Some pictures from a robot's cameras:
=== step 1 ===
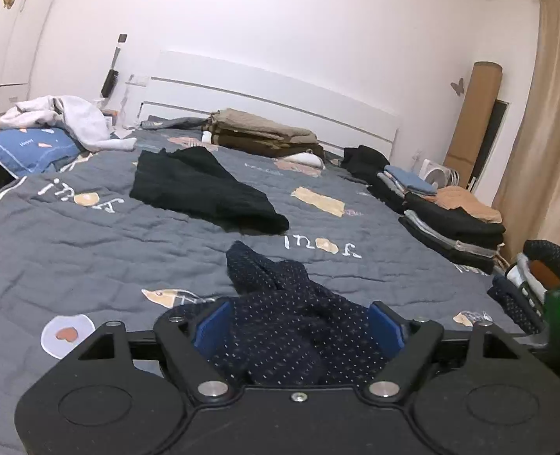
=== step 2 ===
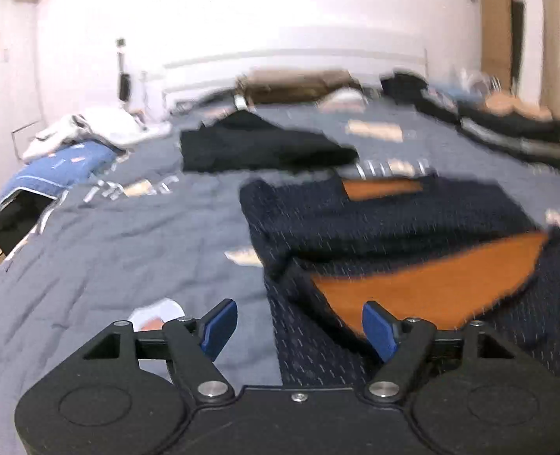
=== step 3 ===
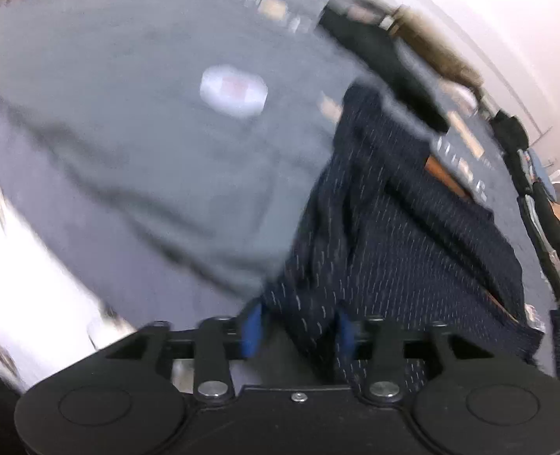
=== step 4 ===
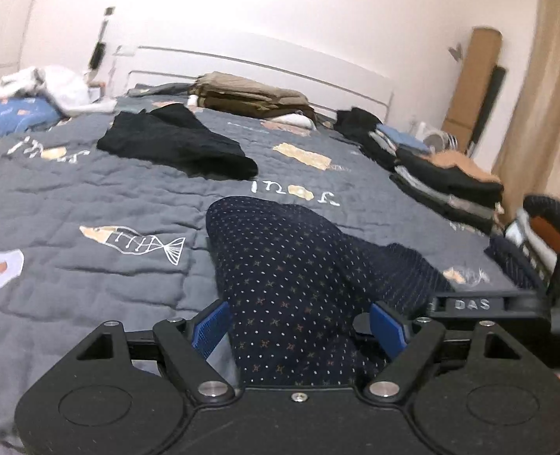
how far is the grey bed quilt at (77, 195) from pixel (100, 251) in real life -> 6.1 inches.
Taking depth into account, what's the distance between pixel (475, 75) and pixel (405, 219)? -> 71.7 inches.
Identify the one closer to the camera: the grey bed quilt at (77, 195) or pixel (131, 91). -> The grey bed quilt at (77, 195).
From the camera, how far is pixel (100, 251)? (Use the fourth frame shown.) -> 10.9 inches.
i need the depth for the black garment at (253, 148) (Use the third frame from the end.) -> 22.9 inches.
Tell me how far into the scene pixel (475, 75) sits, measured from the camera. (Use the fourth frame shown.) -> 61.6 inches.
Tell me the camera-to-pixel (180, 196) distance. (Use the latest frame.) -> 17.7 inches.
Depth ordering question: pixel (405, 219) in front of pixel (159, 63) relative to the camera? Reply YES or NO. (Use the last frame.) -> YES.
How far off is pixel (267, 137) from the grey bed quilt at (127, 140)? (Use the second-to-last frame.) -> 5.0 inches.
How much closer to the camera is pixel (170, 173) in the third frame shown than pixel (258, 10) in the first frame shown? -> 52.0 inches.
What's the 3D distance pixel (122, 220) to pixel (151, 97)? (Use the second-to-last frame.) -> 4.6 inches.
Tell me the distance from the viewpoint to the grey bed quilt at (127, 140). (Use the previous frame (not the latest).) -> 7.4 inches.
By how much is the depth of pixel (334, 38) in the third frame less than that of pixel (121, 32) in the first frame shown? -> 35.7 inches.
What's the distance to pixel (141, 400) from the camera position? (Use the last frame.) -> 2.0 inches.
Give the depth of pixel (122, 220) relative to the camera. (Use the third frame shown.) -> 6.7 inches.
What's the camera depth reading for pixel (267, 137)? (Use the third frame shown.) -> 10.3 inches.
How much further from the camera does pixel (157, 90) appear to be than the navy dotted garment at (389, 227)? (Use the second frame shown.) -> 51.0 inches.
